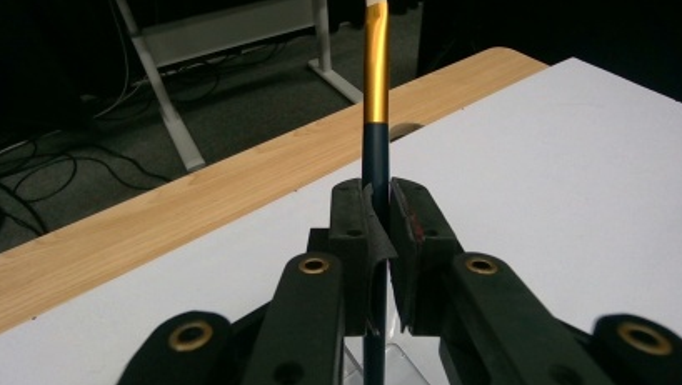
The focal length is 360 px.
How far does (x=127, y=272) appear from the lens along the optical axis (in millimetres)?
287

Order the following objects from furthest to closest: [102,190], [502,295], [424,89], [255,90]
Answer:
[255,90] > [102,190] > [424,89] > [502,295]

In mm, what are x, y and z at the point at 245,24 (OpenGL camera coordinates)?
(-395, 699, -1499)

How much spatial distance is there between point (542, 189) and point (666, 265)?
3.77 inches

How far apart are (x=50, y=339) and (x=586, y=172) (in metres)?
0.429

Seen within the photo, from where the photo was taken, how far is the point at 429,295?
0.078m

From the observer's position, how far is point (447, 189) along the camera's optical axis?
31.2 centimetres

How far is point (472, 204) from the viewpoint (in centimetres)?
29.9

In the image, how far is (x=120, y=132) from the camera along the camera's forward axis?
1560mm

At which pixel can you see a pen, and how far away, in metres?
(374, 110), 0.091 metres

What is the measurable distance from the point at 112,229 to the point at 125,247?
28mm

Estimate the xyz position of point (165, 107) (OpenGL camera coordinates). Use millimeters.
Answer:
(-713, 346, -1468)

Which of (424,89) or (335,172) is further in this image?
(424,89)

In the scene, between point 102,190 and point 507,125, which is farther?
point 102,190

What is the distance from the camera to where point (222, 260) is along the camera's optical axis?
270 millimetres

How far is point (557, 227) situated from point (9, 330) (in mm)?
395

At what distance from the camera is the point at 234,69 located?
1900 millimetres

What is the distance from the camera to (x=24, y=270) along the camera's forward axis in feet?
0.954
